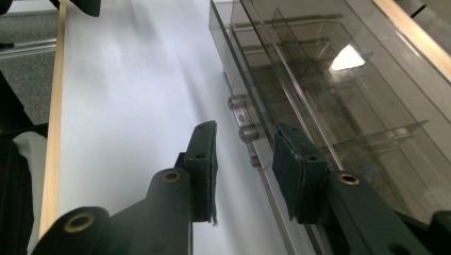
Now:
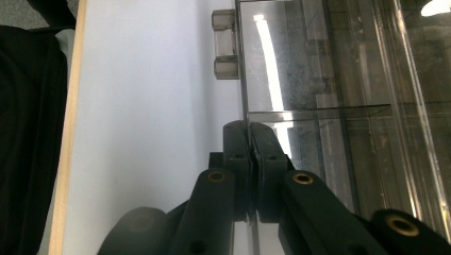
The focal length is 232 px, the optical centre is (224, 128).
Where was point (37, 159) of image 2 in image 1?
out of view
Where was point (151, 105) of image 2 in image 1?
[133, 188]
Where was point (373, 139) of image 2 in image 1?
hidden
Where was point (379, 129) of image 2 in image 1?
hidden
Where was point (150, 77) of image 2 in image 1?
[128, 162]
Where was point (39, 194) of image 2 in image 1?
out of view
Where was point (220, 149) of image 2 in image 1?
hidden
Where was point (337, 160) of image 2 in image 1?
hidden
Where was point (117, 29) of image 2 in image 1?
[92, 126]
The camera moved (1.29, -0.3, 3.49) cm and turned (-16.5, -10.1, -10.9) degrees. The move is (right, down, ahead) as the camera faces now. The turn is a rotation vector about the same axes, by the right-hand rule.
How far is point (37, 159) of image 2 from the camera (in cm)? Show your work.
In image 1: out of view, so can't triangulate
Depth ~ 25.9 cm
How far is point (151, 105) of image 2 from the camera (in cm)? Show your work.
In image 1: (133, 188)
Lens distortion: small
Without the rotation = (133, 188) rotated by (16.5, 10.1, 10.9) degrees = (176, 106)
Shift in x = 176 - 151 = 25 px
Pixels from centre = 176 - 224 = -48 px
Depth = (focal length * move right - pixels from centre * move ahead) / shift = (232 * 1.29 - (-48) * 3.49) / 25 = (299.28 - (-167.52)) / 25 = 466.8 / 25 = 18.7 cm
